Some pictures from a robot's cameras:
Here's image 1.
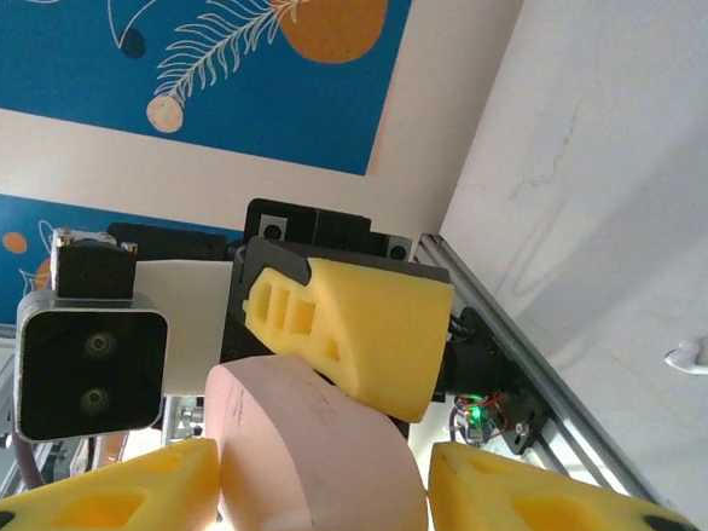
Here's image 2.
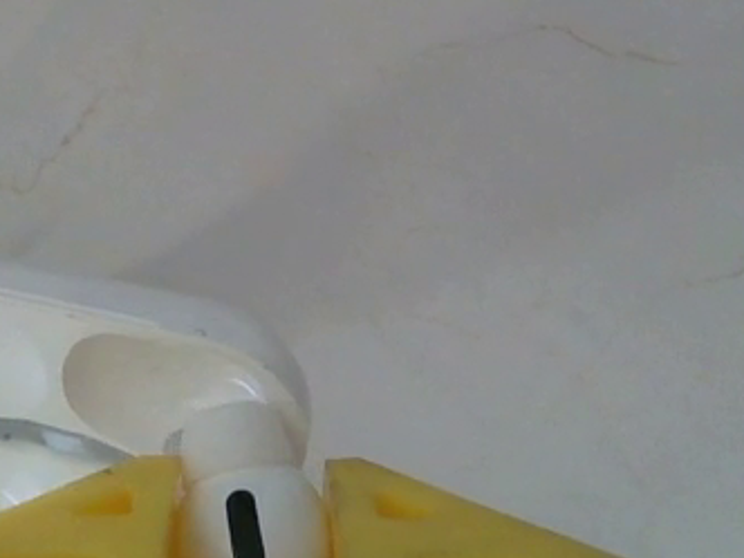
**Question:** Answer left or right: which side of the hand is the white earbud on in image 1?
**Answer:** right

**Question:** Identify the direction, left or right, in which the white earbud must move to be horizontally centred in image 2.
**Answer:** right

